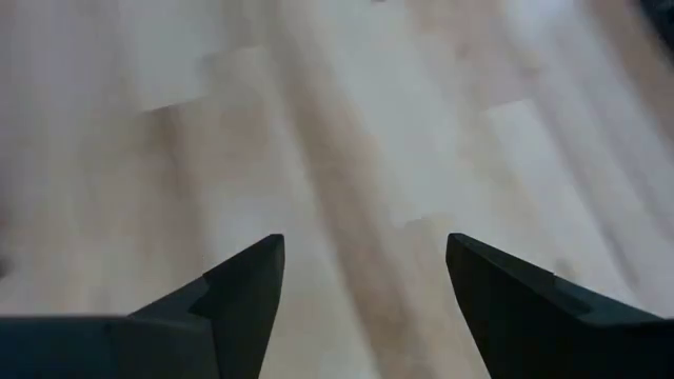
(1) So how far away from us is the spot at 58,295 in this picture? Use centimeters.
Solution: I'd say 17.8 cm.
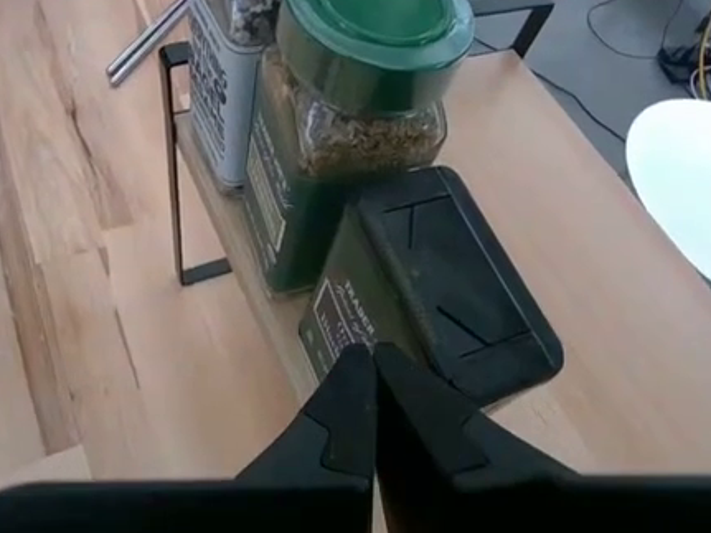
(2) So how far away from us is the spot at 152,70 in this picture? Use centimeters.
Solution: I'd say 43.9 cm.
